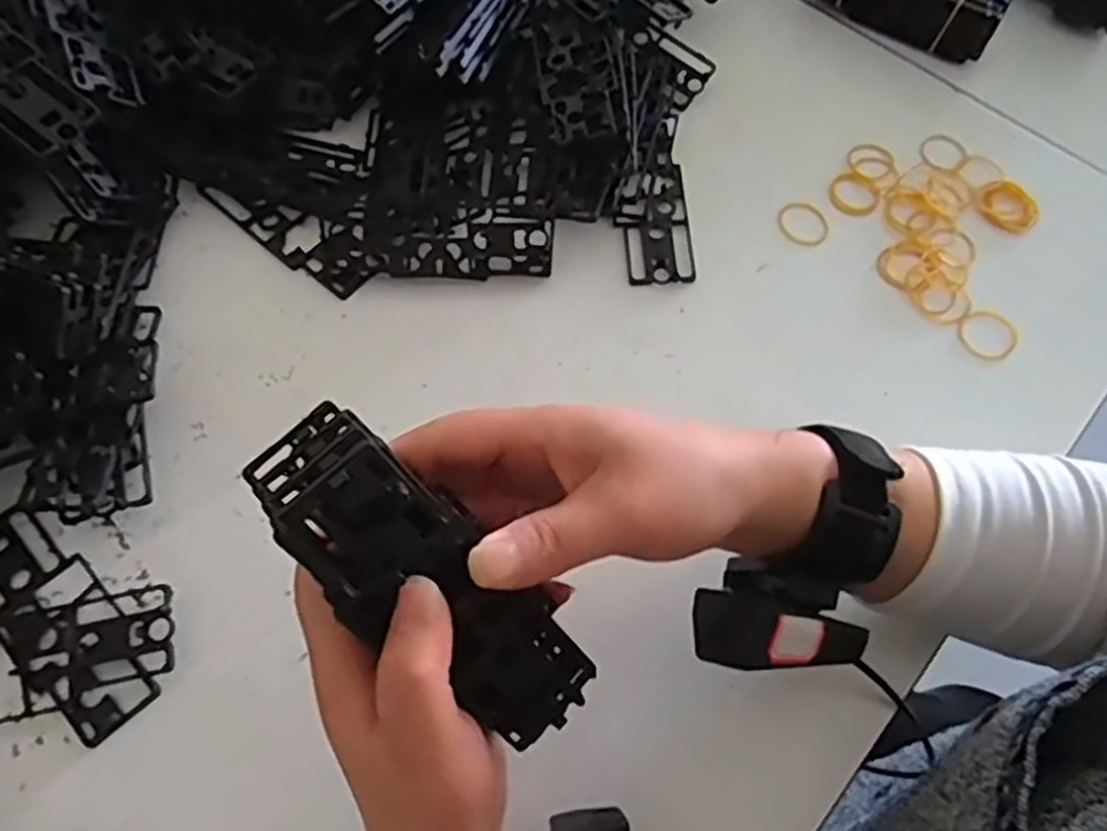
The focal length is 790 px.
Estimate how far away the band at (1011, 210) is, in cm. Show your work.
Endpoints: (981, 186), (1034, 226)
True size ≈ 3.9 cm
Apparent size = √((1034 − 981)² + (226 − 186)²) = 66 px
Depth = focal length × true size ÷ apparent size = 790 × 3.9 ÷ 66 = 46.7 cm
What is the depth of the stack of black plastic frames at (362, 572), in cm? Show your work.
Endpoints: (277, 441), (562, 726)
True size ≈ 12.9 cm
Apparent size = √((562 − 277)² + (726 − 441)²) = 403 px
Depth = focal length × true size ÷ apparent size = 790 × 12.9 ÷ 403 = 25.3 cm
